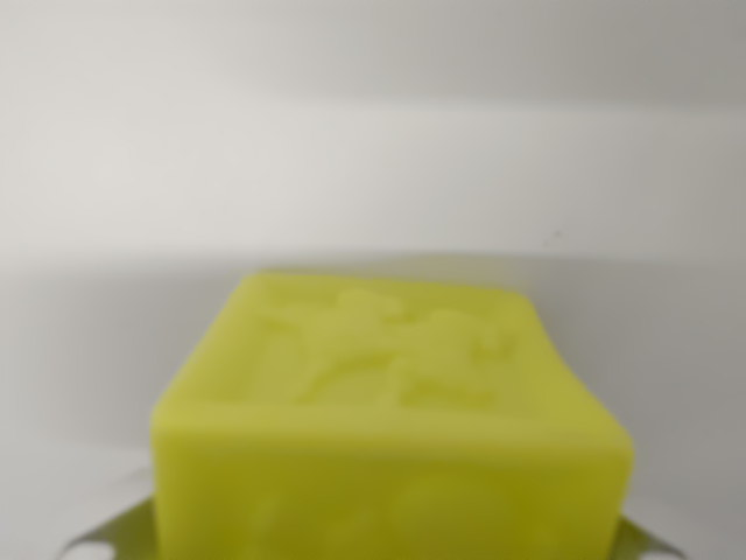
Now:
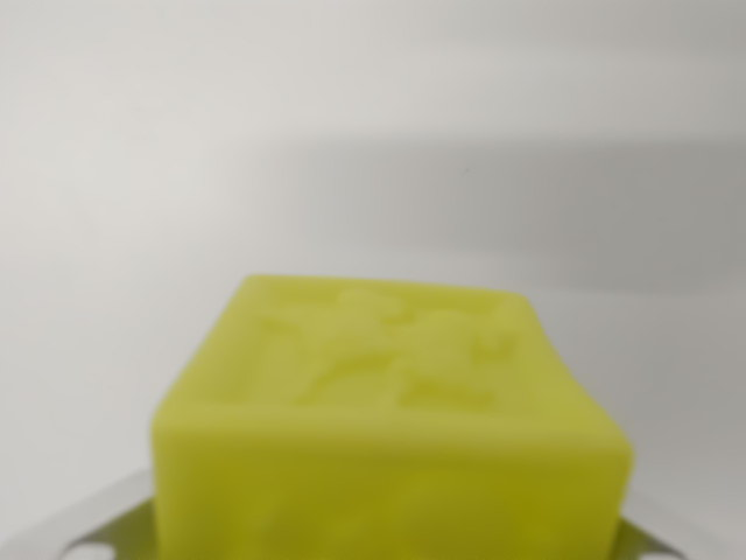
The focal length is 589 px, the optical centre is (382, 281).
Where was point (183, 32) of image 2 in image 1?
out of view
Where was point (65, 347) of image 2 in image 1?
out of view
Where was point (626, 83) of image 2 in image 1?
out of view
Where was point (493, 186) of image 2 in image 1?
[611, 268]
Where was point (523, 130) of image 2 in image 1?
[683, 152]
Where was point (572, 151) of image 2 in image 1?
out of view
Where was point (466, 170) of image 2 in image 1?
[555, 237]
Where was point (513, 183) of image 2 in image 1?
[653, 263]
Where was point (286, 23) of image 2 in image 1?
out of view
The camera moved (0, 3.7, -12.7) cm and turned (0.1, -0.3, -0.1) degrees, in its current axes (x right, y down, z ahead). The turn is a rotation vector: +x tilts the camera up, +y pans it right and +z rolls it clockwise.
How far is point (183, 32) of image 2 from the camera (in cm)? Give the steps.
Same point in image 1: out of view, so can't triangulate
Estimated depth ≈ 22.7 cm
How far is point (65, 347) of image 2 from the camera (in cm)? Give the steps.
Same point in image 1: out of view, so can't triangulate
Estimated depth ≈ 26.2 cm
